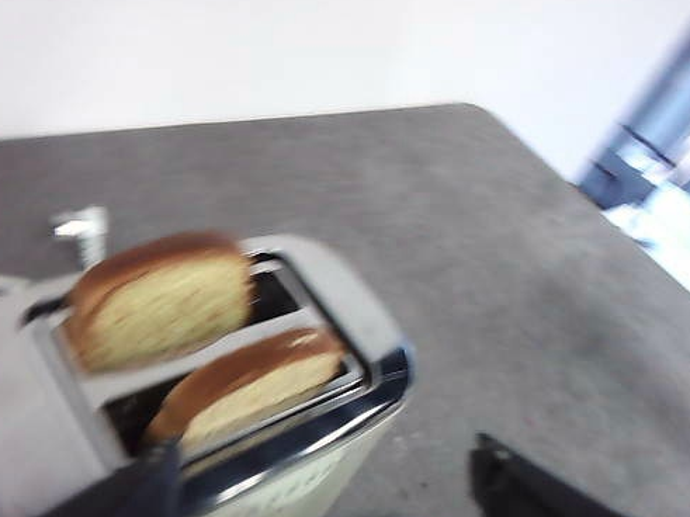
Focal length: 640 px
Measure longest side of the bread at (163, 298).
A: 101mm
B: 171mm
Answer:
A
